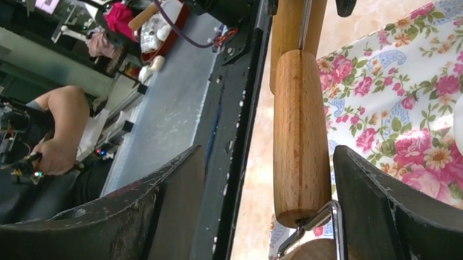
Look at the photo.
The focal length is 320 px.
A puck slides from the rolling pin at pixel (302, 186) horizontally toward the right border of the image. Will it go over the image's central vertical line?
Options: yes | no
no
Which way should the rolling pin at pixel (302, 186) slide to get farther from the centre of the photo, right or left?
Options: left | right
right
